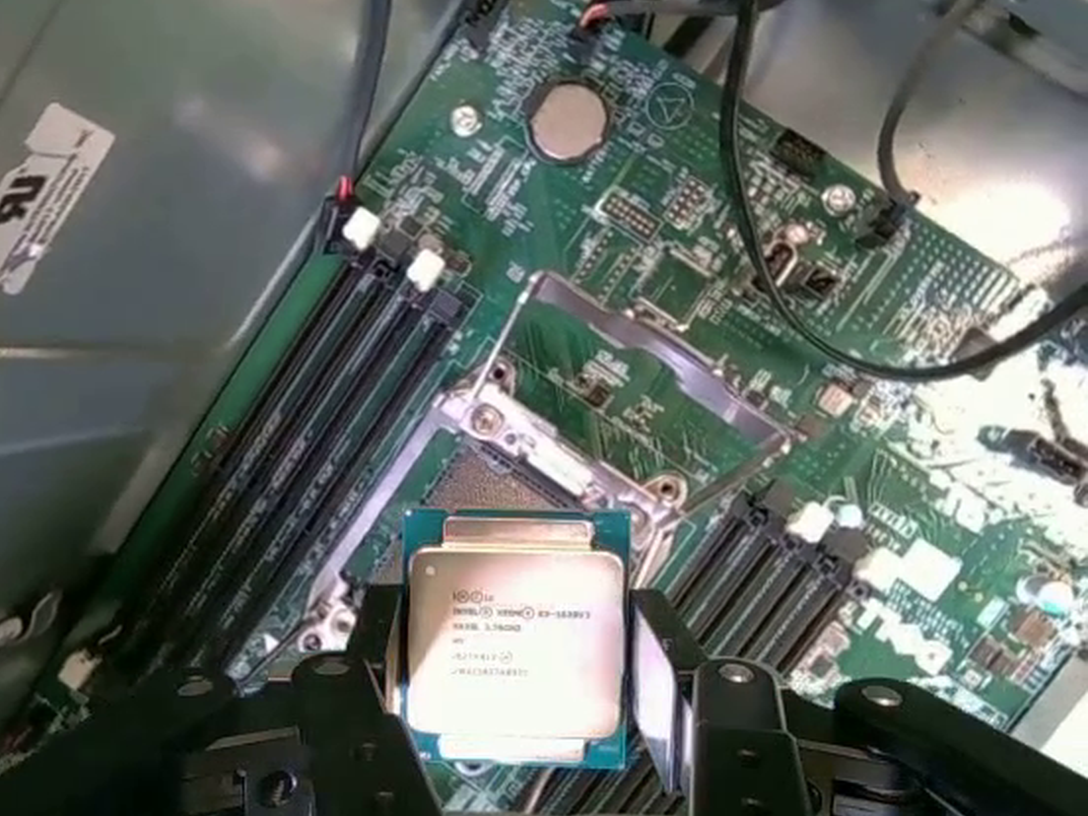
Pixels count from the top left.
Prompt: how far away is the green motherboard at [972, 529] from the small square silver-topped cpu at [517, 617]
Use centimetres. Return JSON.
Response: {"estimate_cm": 14.1}

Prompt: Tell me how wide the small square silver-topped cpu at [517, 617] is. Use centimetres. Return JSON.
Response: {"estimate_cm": 3.9}

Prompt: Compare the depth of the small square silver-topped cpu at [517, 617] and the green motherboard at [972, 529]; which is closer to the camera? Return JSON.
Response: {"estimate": "small square silver-topped cpu"}

